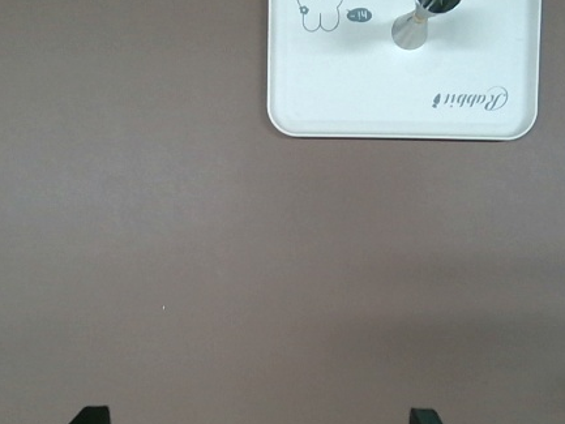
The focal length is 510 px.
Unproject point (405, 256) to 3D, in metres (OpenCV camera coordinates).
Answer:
(0.144, 0.053, 0.590)

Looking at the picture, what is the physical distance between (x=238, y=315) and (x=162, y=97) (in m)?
0.268

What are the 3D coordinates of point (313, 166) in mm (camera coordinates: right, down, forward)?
(36, -52, 594)

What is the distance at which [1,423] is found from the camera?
0.594m

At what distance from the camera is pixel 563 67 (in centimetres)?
59.0

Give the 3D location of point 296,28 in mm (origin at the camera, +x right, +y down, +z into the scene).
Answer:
(16, -210, 595)

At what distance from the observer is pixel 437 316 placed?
1.932 ft

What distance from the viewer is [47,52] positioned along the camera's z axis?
1.966ft

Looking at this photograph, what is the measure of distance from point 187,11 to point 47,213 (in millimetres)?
285

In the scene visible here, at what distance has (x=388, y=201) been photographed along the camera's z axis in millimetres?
592

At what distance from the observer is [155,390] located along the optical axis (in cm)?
59.2

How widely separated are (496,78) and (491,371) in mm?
344

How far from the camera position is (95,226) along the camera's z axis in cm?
59.6

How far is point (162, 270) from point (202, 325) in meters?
0.080

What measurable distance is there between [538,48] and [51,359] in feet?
2.222

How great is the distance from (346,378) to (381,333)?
69 millimetres

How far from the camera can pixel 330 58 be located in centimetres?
59.3

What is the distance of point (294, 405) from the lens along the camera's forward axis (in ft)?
1.934
